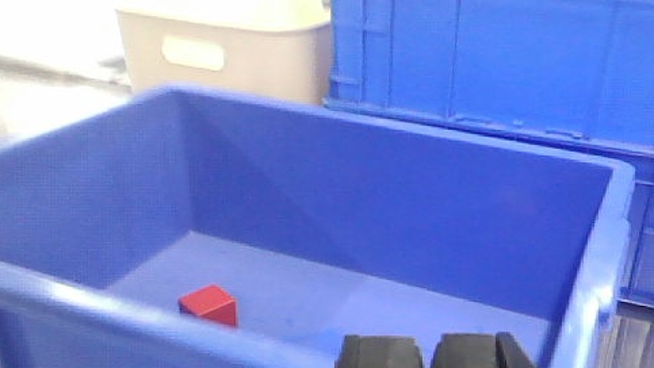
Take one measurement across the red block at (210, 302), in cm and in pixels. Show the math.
Physical size ≈ 4.5 cm
Edges: (184, 295), (235, 309)
Size in the image = √((235 − 184)² + (309 − 295)²) = 53 px
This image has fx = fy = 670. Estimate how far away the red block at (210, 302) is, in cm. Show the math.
Depth = focal length × physical size ÷ size in the image = 670 × 4.5 ÷ 53 = 56.9 cm
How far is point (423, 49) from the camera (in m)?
0.642
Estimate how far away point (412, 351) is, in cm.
11.0
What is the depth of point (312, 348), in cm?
58.3
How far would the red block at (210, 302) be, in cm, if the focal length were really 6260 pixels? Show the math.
Depth = focal length × physical size ÷ size in the image = 6260 × 4.5 ÷ 53 = 531.5 cm
